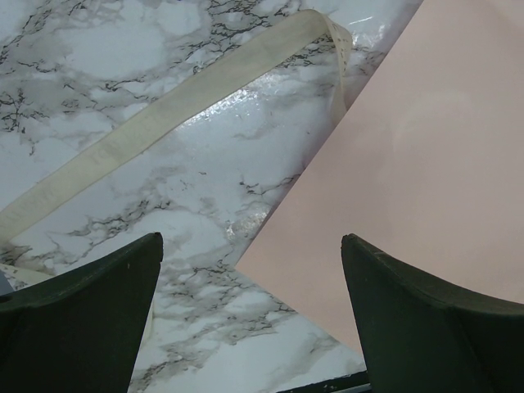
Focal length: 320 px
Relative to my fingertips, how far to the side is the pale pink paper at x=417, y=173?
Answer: Right: 130mm.
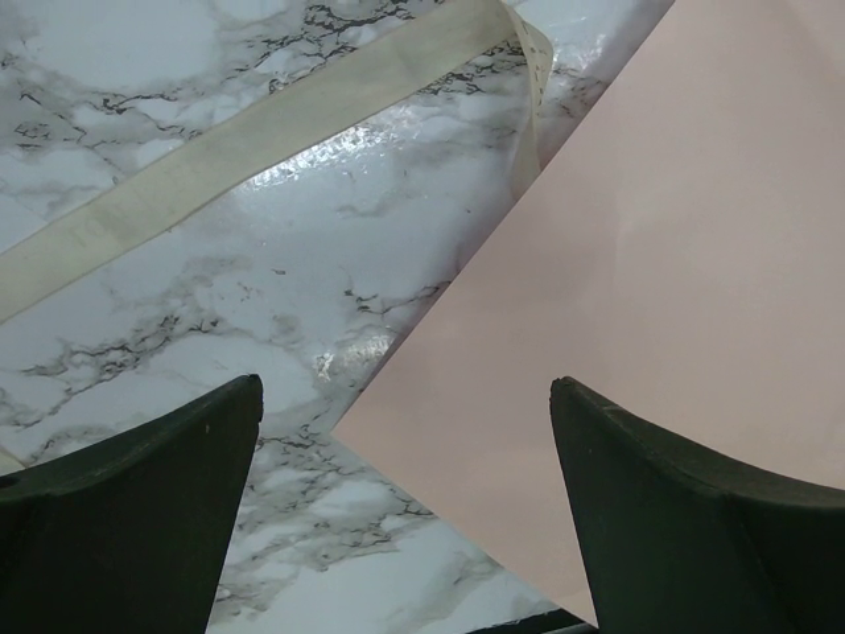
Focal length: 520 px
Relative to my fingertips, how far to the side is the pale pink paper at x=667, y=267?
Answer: Right: 120mm.
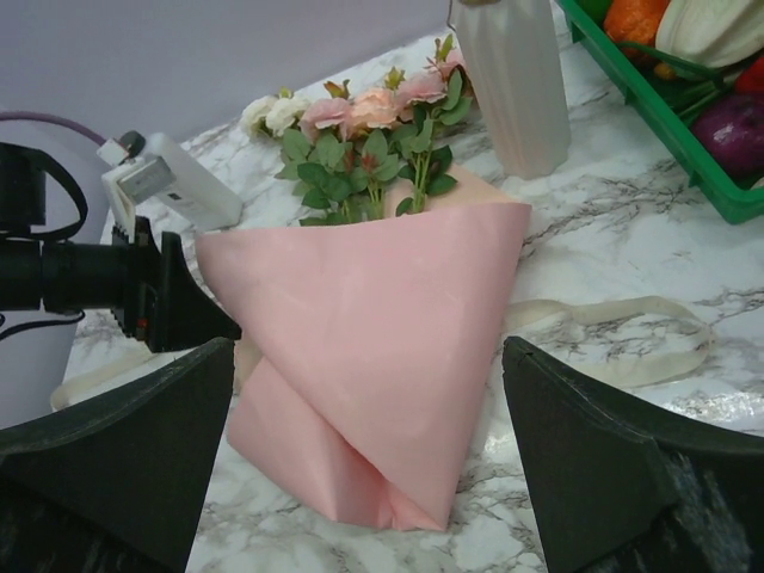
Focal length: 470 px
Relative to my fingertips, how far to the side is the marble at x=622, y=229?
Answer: Right: 240mm.
